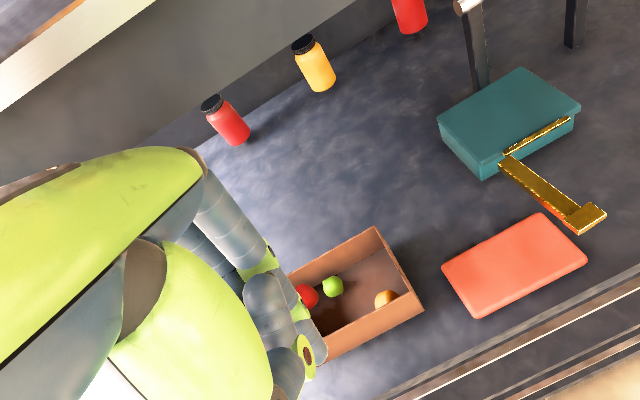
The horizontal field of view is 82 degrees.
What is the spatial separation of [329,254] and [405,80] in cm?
46.3

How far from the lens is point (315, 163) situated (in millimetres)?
791

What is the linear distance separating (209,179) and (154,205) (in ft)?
0.148

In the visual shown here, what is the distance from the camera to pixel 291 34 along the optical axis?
132 mm

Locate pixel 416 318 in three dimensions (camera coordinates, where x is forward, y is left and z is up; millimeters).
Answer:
(521, -137, -168)

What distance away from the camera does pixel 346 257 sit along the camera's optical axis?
22.86 inches

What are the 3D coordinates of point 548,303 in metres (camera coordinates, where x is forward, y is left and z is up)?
(0.461, -0.287, -0.130)

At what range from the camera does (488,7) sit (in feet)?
2.715

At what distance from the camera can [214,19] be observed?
12.1 cm

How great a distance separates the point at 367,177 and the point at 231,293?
63.0 cm

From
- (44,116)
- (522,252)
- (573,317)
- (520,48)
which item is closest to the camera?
(44,116)

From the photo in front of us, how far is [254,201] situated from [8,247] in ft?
2.494

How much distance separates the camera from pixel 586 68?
2.058 feet

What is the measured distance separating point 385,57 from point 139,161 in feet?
2.914

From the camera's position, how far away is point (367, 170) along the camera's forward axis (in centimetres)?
71.5

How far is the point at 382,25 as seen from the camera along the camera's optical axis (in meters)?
0.972

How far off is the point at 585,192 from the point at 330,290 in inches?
15.34

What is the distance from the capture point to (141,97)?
131 millimetres

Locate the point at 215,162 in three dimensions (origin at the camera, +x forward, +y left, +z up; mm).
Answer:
(960, 273, 98)

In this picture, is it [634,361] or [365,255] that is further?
[634,361]

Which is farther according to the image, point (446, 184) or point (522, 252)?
point (446, 184)

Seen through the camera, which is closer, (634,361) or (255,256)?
(255,256)

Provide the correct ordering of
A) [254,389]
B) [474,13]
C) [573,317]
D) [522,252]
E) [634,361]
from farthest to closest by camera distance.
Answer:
[634,361], [474,13], [522,252], [573,317], [254,389]
